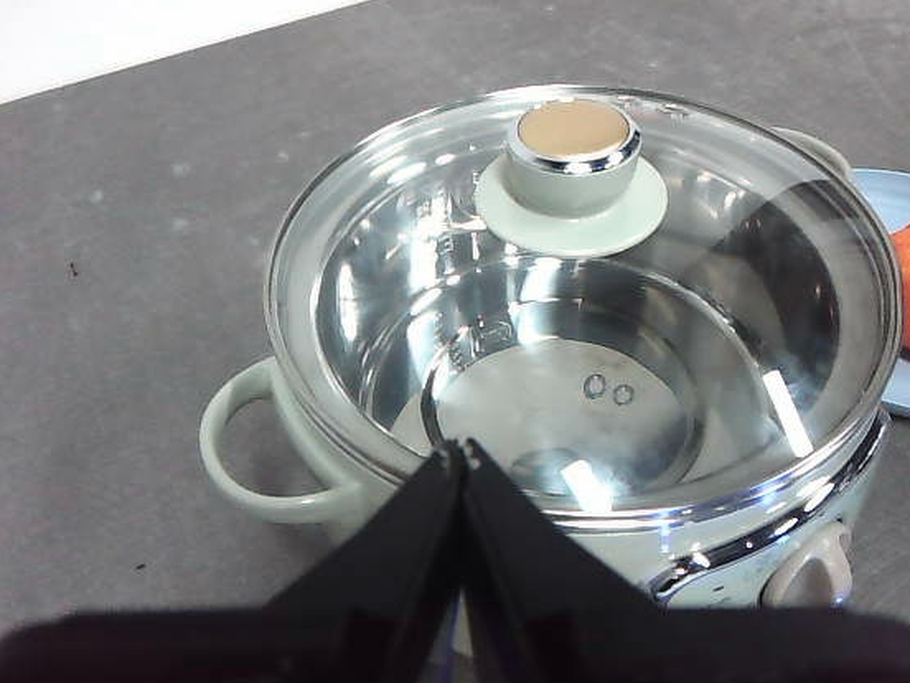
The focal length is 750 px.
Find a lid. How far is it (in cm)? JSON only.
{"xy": [686, 362], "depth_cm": 38.4}
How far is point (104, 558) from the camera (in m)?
0.370
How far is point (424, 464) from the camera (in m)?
0.118
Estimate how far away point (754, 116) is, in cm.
60.7
